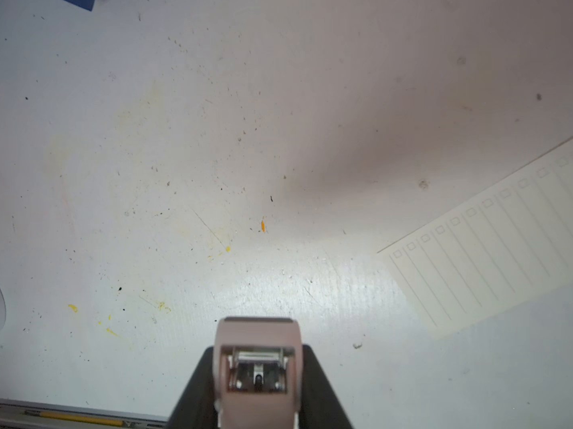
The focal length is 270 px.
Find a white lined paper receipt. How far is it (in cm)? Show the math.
Position in the image: (568, 215)
Opposite edges: (496, 183), (556, 287)
Apparent size = √((556 − 496)² + (287 − 183)²) = 120 px
Physical size ≈ 7.1 cm
Distance = focal length × physical size ÷ apparent size = 270 × 7.1 ÷ 120 = 16.0 cm
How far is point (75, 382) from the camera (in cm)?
32.0
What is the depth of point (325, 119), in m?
0.194
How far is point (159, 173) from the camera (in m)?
0.242
